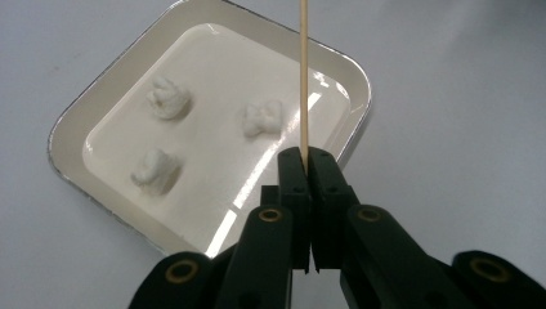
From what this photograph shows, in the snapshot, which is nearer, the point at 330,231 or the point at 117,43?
the point at 330,231

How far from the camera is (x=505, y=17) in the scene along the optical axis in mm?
206

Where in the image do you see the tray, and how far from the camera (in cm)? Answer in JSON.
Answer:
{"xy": [70, 121], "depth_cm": 16.4}

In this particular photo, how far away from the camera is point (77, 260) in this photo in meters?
0.151

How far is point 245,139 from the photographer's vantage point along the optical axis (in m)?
0.173

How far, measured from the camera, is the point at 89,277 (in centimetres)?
14.8

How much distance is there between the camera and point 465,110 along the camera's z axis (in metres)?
0.179

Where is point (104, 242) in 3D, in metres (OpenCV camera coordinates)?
(-0.093, 0.049, 0.154)

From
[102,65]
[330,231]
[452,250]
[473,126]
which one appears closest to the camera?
[330,231]

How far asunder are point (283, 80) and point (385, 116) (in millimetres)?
70

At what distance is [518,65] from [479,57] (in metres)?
0.025

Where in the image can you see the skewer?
(303,71)

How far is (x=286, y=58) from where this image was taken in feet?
0.634

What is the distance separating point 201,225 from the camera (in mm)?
155

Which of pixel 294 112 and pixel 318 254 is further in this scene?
pixel 294 112

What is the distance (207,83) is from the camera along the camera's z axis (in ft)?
0.616

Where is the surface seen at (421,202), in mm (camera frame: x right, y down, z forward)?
(85, 27, 159)

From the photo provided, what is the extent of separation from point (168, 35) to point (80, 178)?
4.32 inches

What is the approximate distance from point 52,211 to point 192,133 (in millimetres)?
92
